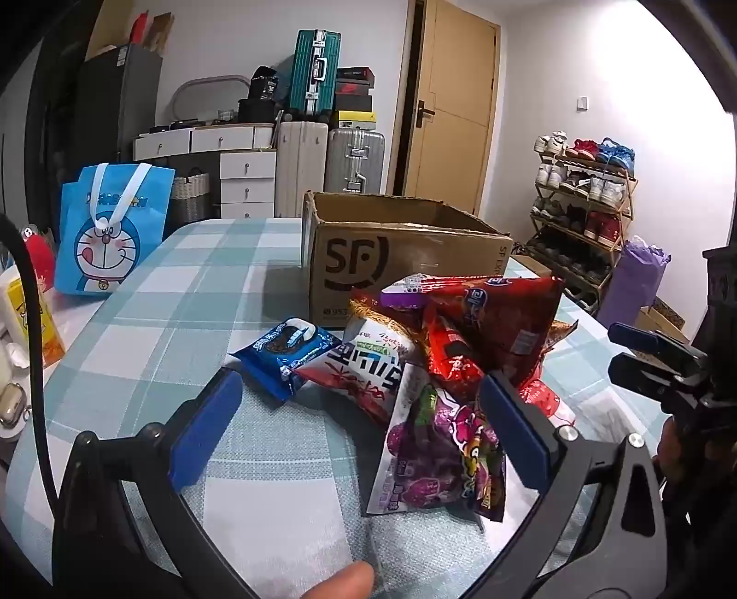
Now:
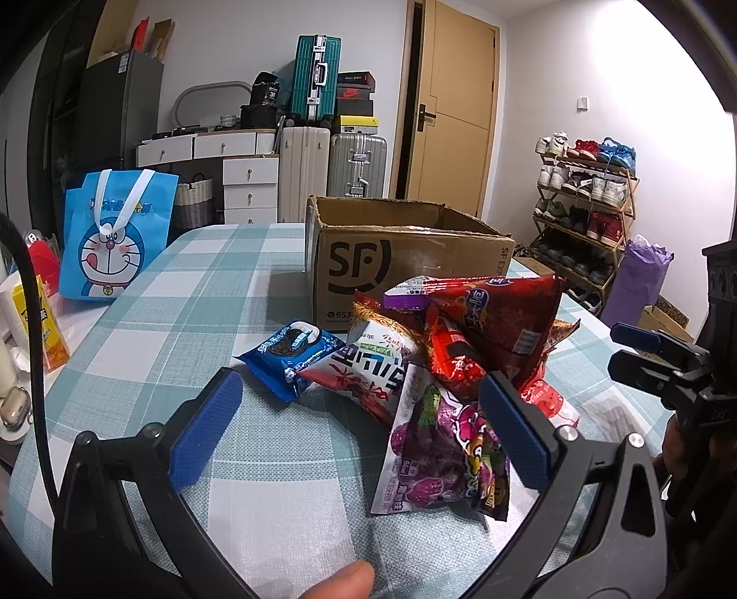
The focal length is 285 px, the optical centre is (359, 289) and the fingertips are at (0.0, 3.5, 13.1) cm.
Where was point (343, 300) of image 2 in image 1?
[340, 297]
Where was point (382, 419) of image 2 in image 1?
[378, 418]
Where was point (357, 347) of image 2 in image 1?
[354, 346]
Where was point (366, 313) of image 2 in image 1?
[362, 310]
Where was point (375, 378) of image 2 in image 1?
[372, 376]
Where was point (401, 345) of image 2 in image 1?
[398, 344]
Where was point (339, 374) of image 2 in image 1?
[335, 372]
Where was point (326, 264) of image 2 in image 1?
[323, 260]
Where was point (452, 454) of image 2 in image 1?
[449, 455]
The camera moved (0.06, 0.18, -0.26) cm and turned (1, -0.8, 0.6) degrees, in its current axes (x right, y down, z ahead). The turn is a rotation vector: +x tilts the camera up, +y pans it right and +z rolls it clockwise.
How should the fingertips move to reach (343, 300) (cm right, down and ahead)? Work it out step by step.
Same point in image 1: (340, 297)
Lens distortion: small
Without the rotation = (340, 297) rotated by (-1, 0.8, -0.6) degrees = (344, 302)
Shift in y = 302 - 300 = 2 px, too small to triangulate
Estimated depth ~ 29.1 cm
Right of the camera = (x - centre x) * depth / focal length = (343 - 359) * 29.1 / 285 = -1.6 cm
Down from the camera = (y - centre y) * depth / focal length = (300 - 289) * 29.1 / 285 = 1.1 cm
From the fingertips = (right, down, depth) - fingertips = (-1.6, 1.1, 29.1) - (0.0, 3.5, 13.1) = (-1.6, -2.4, 16.0) cm
If I closed now, would that point be between the fingertips? no
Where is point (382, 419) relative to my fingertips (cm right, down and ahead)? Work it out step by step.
Same point in image 1: (378, 418)
Lens distortion: small
Without the rotation = (378, 418) rotated by (-1, 0.8, -0.6) degrees = (384, 424)
Shift in y = 424 - 419 = 5 px, too small to triangulate
Estimated depth ~ 18.7 cm
Right of the camera ~ 1.6 cm
Down from the camera ~ 9.2 cm
From the fingertips = (right, down, depth) - fingertips = (1.6, 9.2, 18.7) - (0.0, 3.5, 13.1) = (1.6, 5.7, 5.6) cm
If I closed now, would that point be between the fingertips? no
